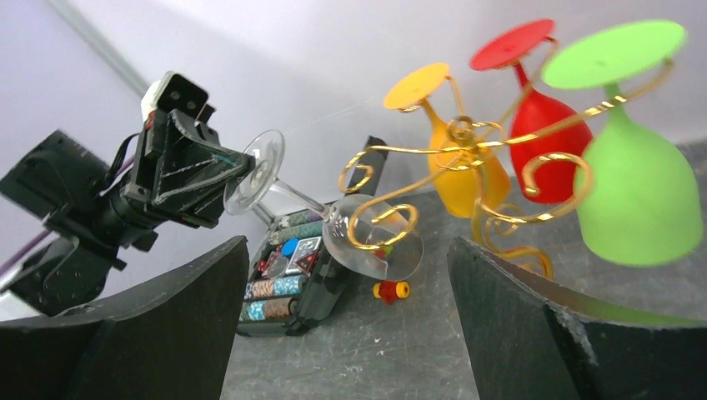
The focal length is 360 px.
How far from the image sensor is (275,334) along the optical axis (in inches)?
28.43

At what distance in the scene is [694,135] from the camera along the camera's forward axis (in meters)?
0.544

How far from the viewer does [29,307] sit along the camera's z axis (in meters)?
0.314

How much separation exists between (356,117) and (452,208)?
405mm

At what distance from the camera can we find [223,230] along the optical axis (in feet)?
3.441

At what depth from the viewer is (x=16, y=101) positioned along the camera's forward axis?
2.364 feet

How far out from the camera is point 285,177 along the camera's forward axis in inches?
39.26

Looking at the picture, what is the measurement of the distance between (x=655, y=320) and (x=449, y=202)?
0.362m

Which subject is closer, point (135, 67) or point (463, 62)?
point (463, 62)

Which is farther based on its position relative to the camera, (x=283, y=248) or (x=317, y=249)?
(x=283, y=248)

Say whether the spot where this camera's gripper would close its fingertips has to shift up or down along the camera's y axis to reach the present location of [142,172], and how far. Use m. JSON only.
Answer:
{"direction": "up", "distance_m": 0.041}

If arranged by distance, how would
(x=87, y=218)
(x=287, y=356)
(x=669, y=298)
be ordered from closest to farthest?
(x=87, y=218)
(x=669, y=298)
(x=287, y=356)

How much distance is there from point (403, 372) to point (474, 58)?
17.14 inches

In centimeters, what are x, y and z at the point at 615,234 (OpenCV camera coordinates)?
(20.8, 2.6, 28.1)

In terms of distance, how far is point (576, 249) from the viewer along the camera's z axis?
1.702 ft

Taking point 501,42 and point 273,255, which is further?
point 273,255

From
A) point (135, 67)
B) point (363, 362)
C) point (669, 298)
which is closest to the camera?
point (669, 298)

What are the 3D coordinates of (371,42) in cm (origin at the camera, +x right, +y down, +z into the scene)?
(3.5, -28.2, 63.5)

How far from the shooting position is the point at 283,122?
33.49 inches

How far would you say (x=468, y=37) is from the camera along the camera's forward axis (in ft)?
1.881

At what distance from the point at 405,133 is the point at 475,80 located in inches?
7.12

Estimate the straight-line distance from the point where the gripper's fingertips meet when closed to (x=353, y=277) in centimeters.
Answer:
60.2

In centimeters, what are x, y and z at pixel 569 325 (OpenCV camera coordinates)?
(4.1, 2.3, 6.7)

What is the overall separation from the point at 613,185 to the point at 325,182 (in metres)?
0.739

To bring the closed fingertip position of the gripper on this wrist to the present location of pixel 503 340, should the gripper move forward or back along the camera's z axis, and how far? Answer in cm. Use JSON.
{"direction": "back", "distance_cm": 5.4}

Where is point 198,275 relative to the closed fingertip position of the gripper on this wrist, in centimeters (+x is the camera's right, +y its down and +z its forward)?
(-4.1, 0.4, -5.0)

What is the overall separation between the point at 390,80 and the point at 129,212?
1.657 ft
